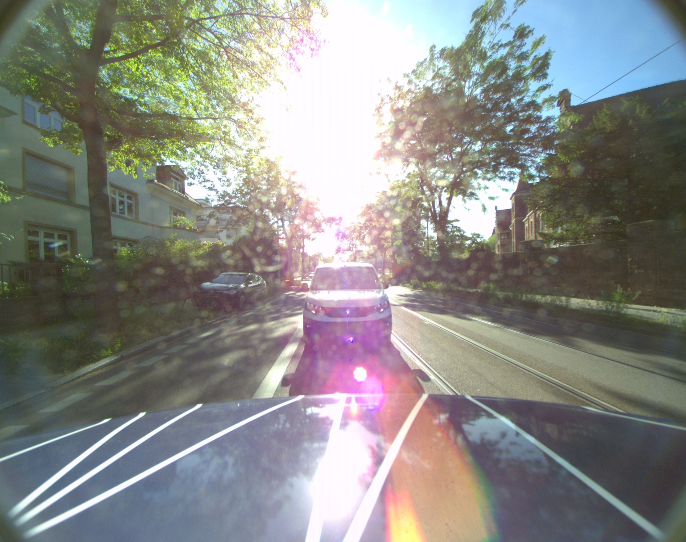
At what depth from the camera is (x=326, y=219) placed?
1515 inches

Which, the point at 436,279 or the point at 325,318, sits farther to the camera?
the point at 436,279

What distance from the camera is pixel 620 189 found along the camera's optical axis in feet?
42.8

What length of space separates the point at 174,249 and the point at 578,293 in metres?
23.5

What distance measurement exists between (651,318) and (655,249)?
2.58 m

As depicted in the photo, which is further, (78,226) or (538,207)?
(538,207)

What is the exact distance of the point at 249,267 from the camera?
89.3 ft

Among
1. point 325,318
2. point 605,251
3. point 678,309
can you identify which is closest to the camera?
point 325,318

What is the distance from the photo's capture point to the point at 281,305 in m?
12.4

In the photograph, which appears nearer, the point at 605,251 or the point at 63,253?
the point at 605,251

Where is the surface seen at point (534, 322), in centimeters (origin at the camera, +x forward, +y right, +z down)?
(759, 598, 152)

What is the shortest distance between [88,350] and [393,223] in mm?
22402

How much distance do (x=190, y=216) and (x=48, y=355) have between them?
21357 millimetres

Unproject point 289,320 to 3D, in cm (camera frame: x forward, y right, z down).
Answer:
(855, -193, 165)

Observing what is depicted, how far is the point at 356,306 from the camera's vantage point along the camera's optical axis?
14.8 feet

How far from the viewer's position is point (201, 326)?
7643 mm

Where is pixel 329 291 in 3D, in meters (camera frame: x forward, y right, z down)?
(6.26, -0.39, 0.45)

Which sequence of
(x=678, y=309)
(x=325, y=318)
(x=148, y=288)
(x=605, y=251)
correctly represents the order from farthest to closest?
1. (x=148, y=288)
2. (x=605, y=251)
3. (x=678, y=309)
4. (x=325, y=318)

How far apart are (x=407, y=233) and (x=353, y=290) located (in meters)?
37.2

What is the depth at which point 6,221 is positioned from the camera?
9.84 m

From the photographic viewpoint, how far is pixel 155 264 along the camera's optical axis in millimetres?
10970

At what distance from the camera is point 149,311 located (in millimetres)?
7775

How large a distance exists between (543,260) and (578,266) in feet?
5.76
